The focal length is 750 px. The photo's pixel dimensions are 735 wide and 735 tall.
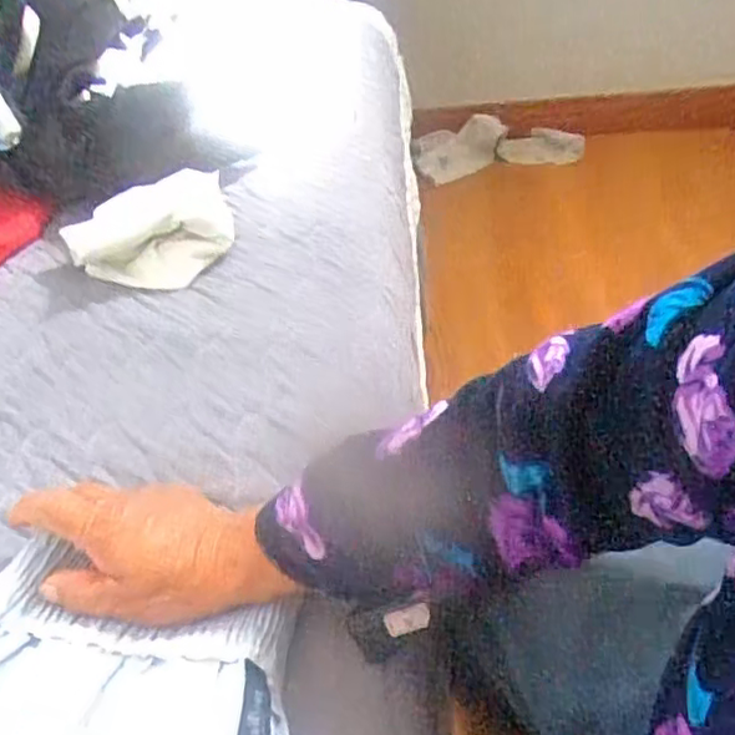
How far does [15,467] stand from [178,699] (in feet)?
0.714

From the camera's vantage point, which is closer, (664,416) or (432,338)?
(664,416)

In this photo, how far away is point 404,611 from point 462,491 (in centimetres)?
9.1

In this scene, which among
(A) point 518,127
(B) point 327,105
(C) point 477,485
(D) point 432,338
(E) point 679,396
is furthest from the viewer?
(A) point 518,127

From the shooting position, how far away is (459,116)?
1.360 metres

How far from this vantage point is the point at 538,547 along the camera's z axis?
0.329 metres

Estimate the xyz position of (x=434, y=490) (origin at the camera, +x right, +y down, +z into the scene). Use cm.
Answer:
(3.0, 5.6, 34.2)

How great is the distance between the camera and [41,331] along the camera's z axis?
58.8 cm

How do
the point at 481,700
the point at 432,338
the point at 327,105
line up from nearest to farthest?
the point at 481,700
the point at 327,105
the point at 432,338

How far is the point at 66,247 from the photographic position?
0.645 m

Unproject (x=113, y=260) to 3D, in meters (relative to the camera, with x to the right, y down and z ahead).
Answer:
(-0.208, -0.087, 0.618)

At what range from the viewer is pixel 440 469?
1.120 ft

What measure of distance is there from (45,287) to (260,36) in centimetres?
67.1

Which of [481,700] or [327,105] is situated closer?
[481,700]

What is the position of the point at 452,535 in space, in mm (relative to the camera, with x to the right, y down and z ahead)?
(39, 76, 343)

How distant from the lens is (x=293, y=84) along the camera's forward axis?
46.36 inches

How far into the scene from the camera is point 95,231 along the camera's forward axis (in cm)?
63.1

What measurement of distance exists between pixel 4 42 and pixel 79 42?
0.134 m

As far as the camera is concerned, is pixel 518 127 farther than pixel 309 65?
Yes

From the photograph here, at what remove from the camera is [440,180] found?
4.547 ft

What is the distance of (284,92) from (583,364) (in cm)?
103.2

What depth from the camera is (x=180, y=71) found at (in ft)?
3.940

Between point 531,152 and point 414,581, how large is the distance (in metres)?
1.147
